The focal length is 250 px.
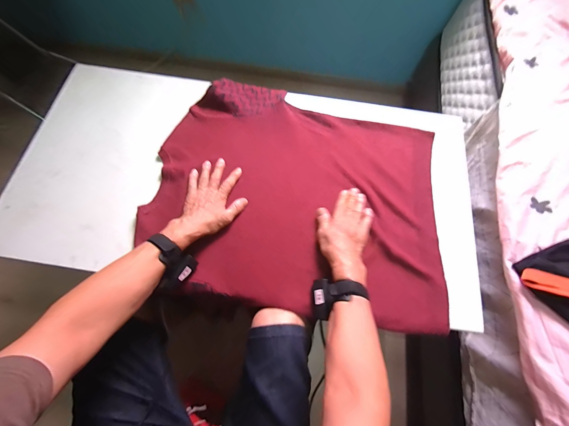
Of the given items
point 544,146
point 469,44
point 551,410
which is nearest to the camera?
point 551,410

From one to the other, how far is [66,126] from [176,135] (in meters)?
0.242

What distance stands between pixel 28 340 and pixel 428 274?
59.4cm

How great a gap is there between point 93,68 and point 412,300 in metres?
0.908

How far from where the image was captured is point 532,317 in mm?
409

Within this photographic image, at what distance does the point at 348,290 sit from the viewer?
1.331 ft

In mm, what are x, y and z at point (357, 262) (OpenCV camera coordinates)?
(133, 91, 458)

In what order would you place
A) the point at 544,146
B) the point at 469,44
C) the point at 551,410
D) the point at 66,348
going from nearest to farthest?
the point at 66,348 < the point at 551,410 < the point at 544,146 < the point at 469,44

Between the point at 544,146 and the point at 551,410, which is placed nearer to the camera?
the point at 551,410

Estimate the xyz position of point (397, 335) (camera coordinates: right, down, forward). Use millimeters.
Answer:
(370, 400, 819)

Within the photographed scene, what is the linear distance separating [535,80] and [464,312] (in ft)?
1.717

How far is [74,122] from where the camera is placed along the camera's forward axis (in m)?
0.560

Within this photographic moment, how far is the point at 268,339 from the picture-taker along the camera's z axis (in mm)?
427

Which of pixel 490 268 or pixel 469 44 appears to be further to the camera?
pixel 469 44

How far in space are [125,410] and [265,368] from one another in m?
0.232

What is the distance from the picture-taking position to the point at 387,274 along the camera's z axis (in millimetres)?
493

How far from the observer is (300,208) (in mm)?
539

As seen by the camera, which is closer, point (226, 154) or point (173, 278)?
point (173, 278)

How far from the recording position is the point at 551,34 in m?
0.570

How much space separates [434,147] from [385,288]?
0.346 metres

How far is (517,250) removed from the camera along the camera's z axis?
453 millimetres

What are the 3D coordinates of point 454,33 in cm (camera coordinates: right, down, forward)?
(53.8, -57.1, 79.4)

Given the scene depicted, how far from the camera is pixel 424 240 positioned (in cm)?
51.5
